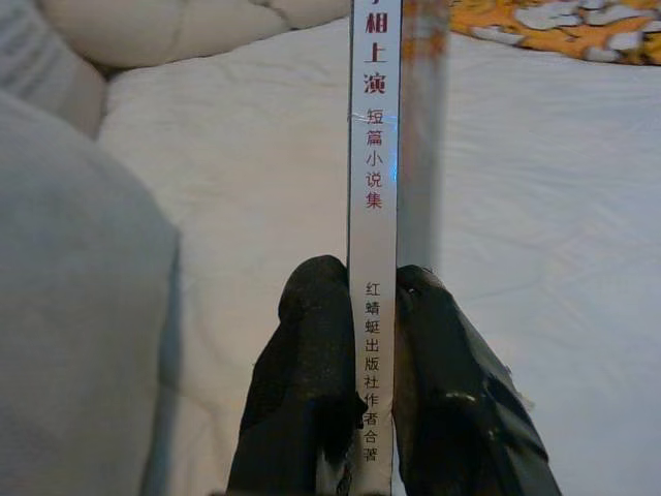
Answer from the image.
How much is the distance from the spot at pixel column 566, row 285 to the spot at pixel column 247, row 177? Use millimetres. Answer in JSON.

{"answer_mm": 365}

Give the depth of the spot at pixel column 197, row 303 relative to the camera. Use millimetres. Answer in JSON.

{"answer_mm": 353}

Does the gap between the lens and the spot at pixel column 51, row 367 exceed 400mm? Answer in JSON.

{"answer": false}

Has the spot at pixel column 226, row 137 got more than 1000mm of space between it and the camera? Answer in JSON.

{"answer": false}

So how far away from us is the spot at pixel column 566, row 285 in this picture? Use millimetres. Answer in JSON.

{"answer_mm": 334}

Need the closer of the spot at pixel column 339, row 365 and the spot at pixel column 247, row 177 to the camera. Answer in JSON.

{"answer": "spot at pixel column 339, row 365"}

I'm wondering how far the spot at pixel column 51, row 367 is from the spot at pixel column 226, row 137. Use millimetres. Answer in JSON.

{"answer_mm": 491}

